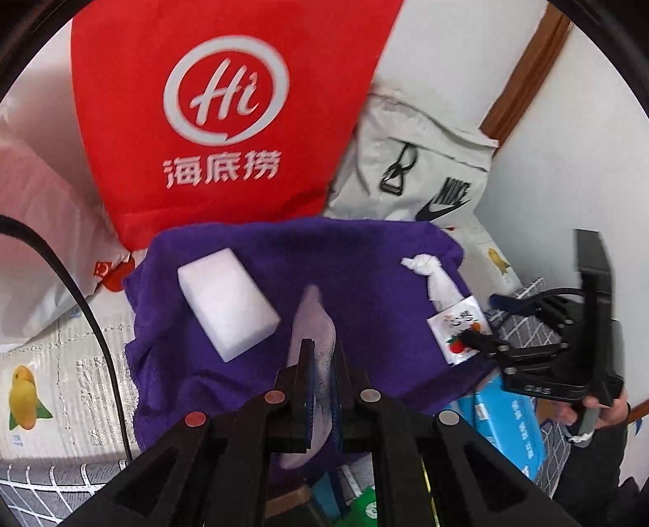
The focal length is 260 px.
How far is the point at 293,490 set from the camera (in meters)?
0.098

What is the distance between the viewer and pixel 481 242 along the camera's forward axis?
445mm

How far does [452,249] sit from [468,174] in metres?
0.132

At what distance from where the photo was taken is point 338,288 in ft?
0.842

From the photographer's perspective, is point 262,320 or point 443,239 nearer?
point 262,320

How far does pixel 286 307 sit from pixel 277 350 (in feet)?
0.138

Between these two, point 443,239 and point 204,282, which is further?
point 443,239

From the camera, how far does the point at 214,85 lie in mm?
124

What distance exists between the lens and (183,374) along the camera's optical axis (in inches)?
5.93

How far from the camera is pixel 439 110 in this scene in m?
0.276

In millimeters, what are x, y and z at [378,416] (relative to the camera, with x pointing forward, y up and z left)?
(60, -42, -15)

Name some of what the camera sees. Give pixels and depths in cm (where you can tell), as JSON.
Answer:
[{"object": "white sponge block", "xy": [226, 303], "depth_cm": 17.6}, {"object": "grey Nike bag", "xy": [423, 177], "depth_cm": 28.3}, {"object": "white wet-wipe packet", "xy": [458, 330]}, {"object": "red paper bag", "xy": [224, 111], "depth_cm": 14.5}, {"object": "knotted white tissue", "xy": [433, 278], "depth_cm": 29.1}, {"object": "purple towel", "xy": [365, 260], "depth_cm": 29.0}]

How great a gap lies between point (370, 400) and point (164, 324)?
0.157m

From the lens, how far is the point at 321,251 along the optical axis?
0.274 meters

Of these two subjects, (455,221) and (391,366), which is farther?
(455,221)

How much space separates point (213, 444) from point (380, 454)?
0.149 ft

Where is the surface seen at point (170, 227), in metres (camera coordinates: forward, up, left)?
(0.208, 0.036, 0.146)

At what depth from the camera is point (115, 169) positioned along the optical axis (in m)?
0.136
